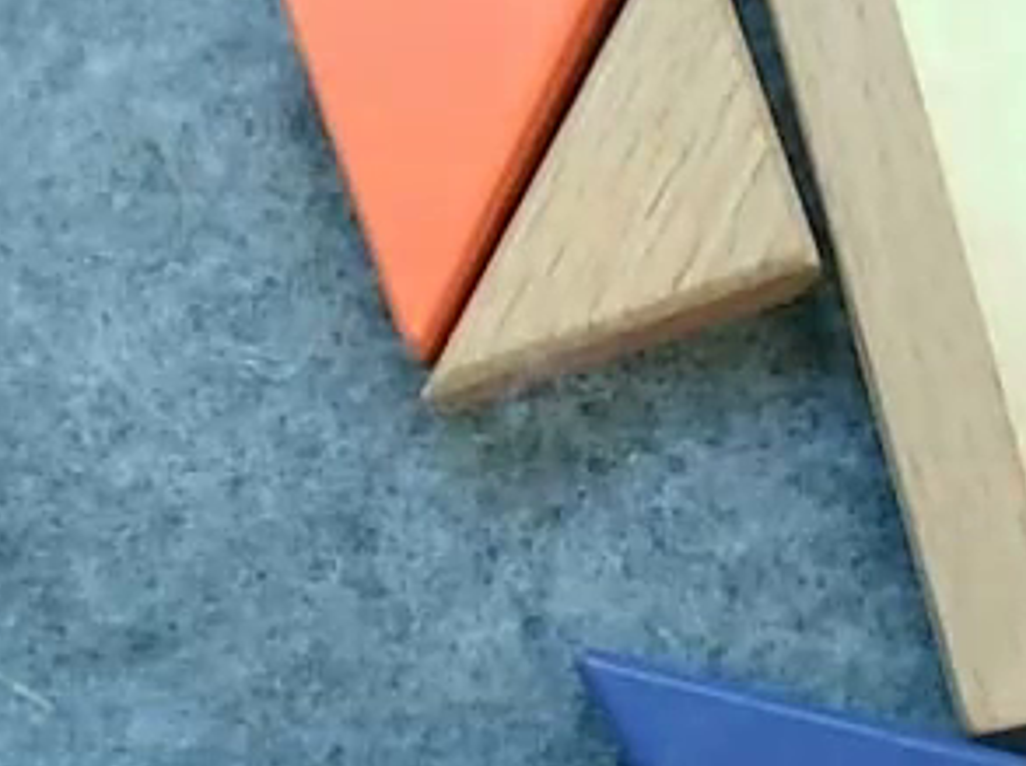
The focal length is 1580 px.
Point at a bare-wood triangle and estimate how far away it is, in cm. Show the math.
Location: (642, 208)
Endpoints: (550, 141), (817, 281)
Size in the image = √((817 - 550)² + (281 - 141)²) = 301 px
True size ≈ 2.5 cm
Depth = focal length × true size / size in the image = 1580 × 2.5 / 301 = 13.1 cm
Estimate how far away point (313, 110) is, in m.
0.14
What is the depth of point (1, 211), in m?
0.14
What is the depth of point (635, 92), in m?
0.13
